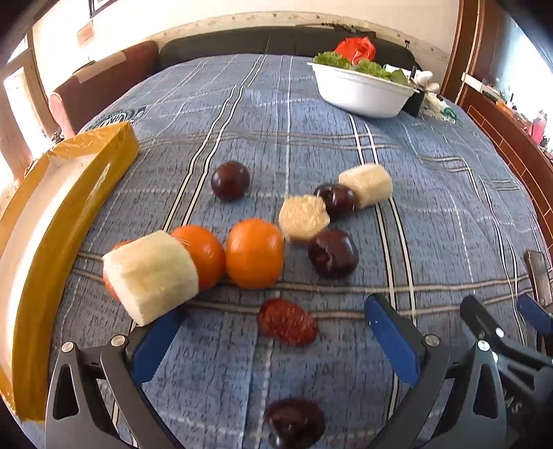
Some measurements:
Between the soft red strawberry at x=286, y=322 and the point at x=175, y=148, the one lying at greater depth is the point at x=175, y=148.
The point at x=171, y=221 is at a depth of 0.143 m.
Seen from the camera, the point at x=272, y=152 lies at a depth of 0.182 m.
